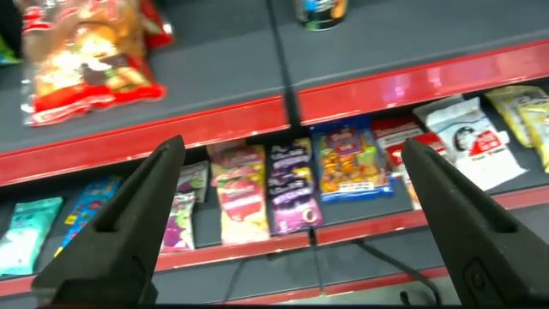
### The spot at 205,135 nearer to the lens than the spot at 388,289? Return a boolean.
true

### How far does the camera sit from the spot at 129,69?
0.336 m

### Determine whether the spot at 311,103 is positioned farther from the camera than the spot at 197,242. Return a boolean.
false

### distance camera the spot at 239,238
0.654 m

